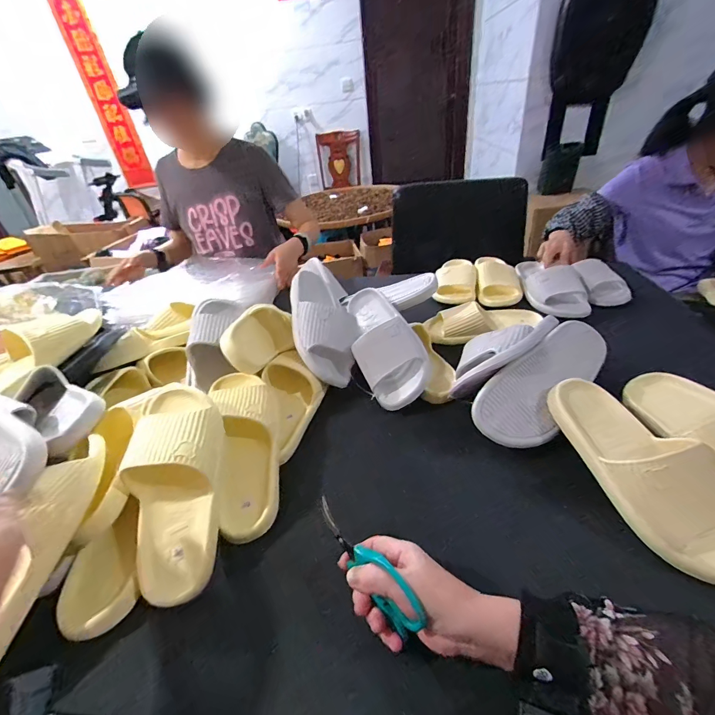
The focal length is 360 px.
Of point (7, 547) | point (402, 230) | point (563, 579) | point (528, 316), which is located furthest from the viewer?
point (402, 230)

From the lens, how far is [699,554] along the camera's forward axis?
1.154ft

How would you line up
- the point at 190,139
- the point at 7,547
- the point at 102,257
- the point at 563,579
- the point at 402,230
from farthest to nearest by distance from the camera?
the point at 102,257, the point at 402,230, the point at 190,139, the point at 563,579, the point at 7,547

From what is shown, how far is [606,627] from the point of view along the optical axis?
0.276 metres

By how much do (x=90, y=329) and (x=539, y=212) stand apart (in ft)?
8.833

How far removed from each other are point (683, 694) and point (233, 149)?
1.453 m

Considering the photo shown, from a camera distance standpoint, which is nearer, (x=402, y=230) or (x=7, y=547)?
(x=7, y=547)

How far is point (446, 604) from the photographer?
0.969 feet

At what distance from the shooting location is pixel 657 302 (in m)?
0.802

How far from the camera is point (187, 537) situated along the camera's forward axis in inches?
15.82

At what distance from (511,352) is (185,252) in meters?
1.274

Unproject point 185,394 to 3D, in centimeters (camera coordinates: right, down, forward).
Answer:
(-22.6, 4.9, 47.2)

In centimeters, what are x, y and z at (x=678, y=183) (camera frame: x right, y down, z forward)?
(96.8, -52.4, 108.4)

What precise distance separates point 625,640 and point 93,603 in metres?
0.495

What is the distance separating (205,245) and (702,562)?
1.363 meters

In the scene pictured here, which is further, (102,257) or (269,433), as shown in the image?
(102,257)

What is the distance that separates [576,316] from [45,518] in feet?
3.136

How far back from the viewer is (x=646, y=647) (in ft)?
0.859

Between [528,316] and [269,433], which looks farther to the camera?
[528,316]

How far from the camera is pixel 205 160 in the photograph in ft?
3.768

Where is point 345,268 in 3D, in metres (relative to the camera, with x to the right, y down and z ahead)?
(-0.081, -0.594, 2.402)

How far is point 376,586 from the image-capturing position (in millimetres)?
309

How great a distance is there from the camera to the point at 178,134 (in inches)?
42.72
